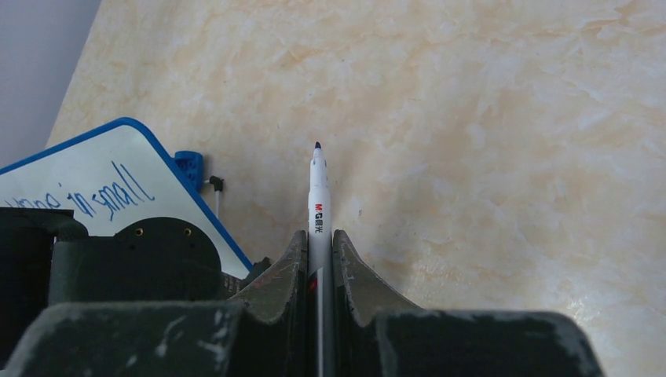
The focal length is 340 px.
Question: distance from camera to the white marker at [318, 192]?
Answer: Roughly 15.2 cm

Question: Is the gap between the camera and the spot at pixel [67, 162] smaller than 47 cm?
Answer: Yes

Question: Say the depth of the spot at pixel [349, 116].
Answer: Roughly 38.0 cm

